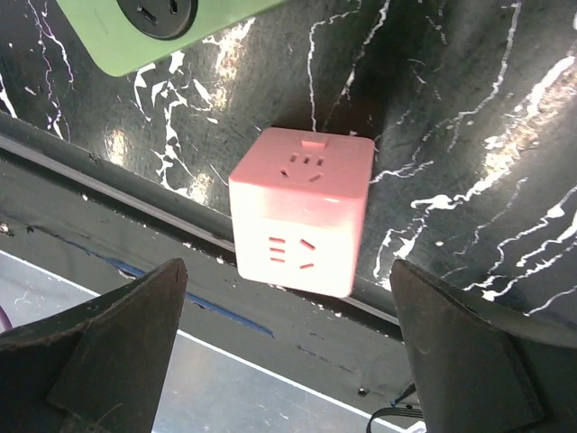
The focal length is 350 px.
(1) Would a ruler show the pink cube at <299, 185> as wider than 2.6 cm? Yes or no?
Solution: yes
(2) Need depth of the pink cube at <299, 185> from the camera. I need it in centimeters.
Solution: approx. 14.6 cm
